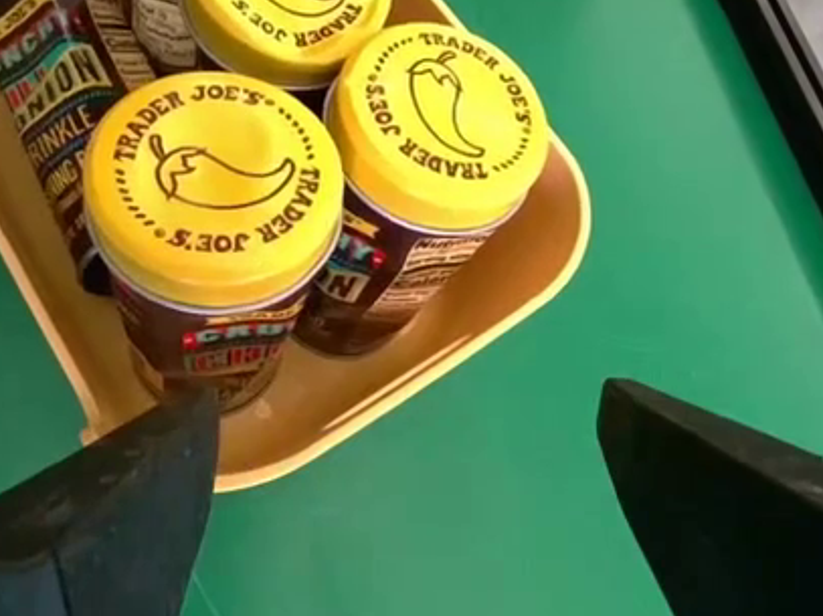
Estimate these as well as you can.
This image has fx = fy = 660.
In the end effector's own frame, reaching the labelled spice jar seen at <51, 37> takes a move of 3.8in to the left, 2.5in up and 4.5in forward.
